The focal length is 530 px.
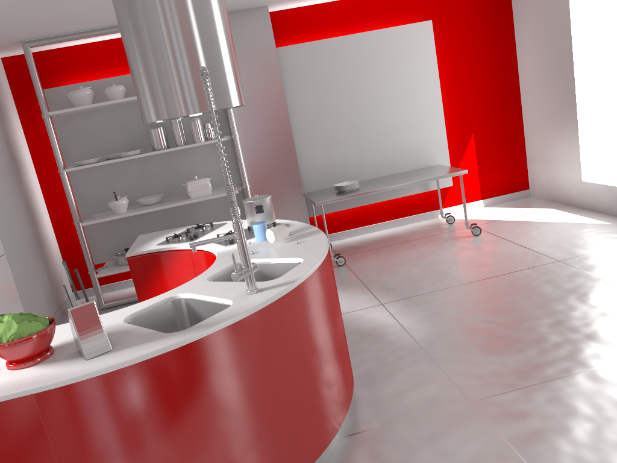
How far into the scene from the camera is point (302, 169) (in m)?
5.75

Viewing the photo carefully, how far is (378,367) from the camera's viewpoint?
3196mm

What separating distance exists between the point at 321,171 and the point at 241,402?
4010 mm

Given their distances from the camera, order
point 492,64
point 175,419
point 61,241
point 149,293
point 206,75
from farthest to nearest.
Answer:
point 492,64
point 61,241
point 149,293
point 206,75
point 175,419

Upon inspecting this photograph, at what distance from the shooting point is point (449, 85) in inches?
242

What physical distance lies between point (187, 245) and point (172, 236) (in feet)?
0.81

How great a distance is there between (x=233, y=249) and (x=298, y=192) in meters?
2.79

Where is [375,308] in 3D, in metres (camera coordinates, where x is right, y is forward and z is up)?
(0.51, 4.07, -0.59)

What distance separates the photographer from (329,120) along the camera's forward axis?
5.69m

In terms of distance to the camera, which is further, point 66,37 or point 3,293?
point 66,37

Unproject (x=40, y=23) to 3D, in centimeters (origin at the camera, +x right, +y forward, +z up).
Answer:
(-215, 428, 166)

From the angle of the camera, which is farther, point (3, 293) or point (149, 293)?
point (3, 293)

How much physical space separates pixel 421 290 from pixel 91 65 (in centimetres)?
399

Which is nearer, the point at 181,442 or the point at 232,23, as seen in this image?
the point at 181,442

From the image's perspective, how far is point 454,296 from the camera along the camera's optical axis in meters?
4.01

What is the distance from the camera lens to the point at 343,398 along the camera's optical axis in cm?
259

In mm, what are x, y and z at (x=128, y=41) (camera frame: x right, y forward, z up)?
(-1028, 3044, 1083)

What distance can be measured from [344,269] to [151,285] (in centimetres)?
217

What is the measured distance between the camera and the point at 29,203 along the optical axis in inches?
206

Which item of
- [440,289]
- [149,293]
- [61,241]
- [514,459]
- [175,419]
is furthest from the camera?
[61,241]

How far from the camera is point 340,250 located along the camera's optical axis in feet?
19.1

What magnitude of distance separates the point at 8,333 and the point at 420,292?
3072mm

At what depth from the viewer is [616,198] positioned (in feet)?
16.7
